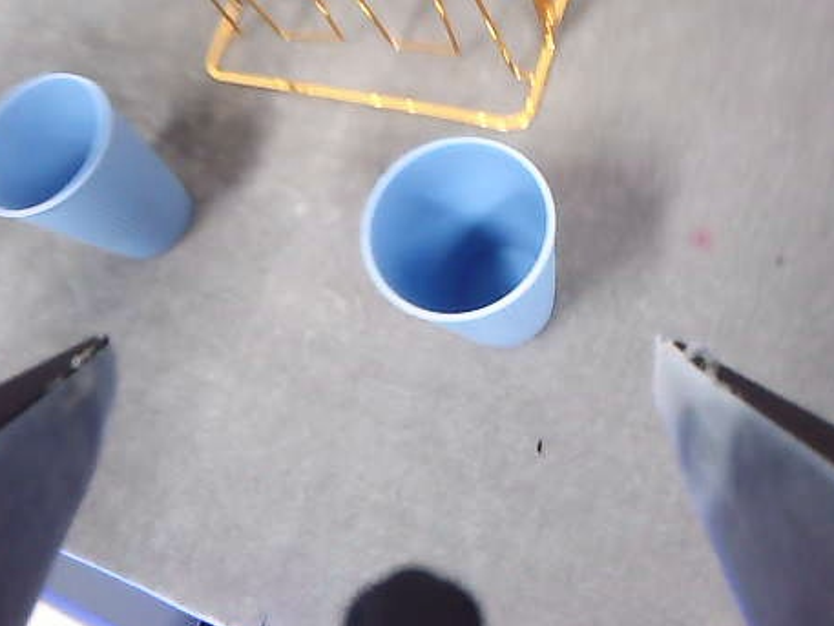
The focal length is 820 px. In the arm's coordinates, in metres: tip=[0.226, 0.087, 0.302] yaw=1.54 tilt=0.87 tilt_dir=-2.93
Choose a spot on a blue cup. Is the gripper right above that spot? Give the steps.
Blue cup: pixel (57, 161)
Going straight down, the gripper lands at: (567, 529)
Offset right in the image ≈ -0.277 m
Offset up in the image ≈ 0.204 m
Image right, in the arm's axes = (cos(yaw), sin(yaw)) = (cos(1.54), sin(1.54)) = (0.031, 1.000)
Image up, in the arm's axes = (-sin(yaw), cos(yaw)) = (-1.000, 0.031)
Move = offset right × image right + offset up × image up = -0.277 × (0.031, 1.000) + 0.204 × (-1.000, 0.031) = (-0.213, -0.271) m
Goal = tip + move = (0.226, 0.087) + (-0.213, -0.271) = (0.013, -0.184) m
Distance to move = √((-0.213)² + (-0.271)²) = 0.345 m
Lined up (within 0.02 m)? 0.345 ≥ 0.02, so no
